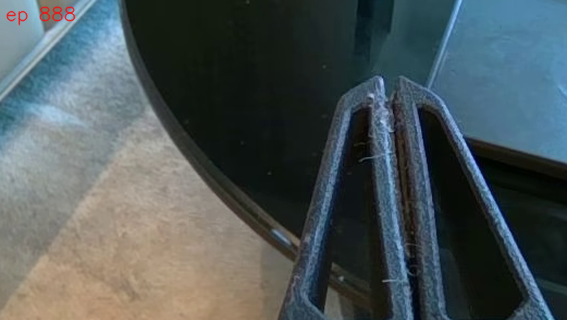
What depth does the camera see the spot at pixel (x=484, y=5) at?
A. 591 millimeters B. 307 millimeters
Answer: A
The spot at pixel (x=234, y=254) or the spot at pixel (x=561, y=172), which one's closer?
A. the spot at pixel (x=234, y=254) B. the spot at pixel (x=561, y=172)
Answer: B
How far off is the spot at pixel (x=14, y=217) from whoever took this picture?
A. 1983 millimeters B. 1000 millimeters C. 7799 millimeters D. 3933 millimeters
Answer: B
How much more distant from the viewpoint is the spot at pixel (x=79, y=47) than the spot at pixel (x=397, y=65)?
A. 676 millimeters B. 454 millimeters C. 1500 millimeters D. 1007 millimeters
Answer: A
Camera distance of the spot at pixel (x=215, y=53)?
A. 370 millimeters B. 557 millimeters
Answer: B
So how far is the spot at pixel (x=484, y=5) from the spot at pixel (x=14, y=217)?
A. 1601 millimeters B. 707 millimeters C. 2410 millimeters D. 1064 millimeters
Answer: B
